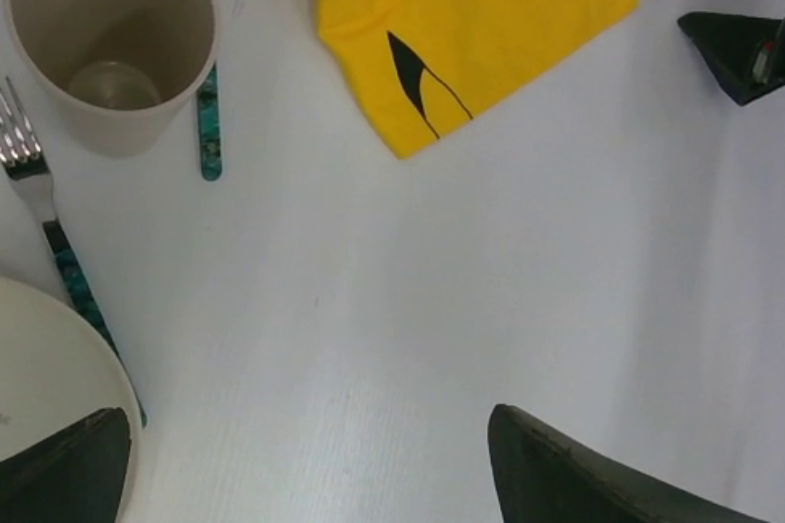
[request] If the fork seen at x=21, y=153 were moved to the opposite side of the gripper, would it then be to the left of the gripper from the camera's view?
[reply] no
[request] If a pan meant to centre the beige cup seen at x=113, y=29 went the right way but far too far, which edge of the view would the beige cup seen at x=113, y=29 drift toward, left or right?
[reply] right
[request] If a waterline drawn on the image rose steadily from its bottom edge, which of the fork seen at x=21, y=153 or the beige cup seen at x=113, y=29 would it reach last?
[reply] the beige cup
